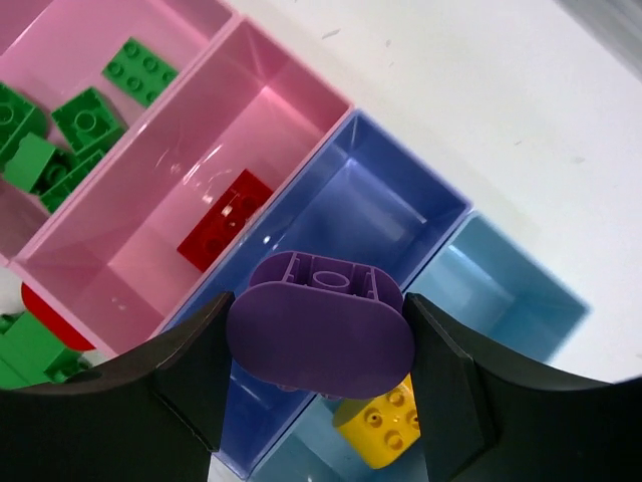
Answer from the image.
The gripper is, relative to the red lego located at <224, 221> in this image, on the right.
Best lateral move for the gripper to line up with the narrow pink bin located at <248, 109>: left.
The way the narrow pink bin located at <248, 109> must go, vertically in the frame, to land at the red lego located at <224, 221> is down.
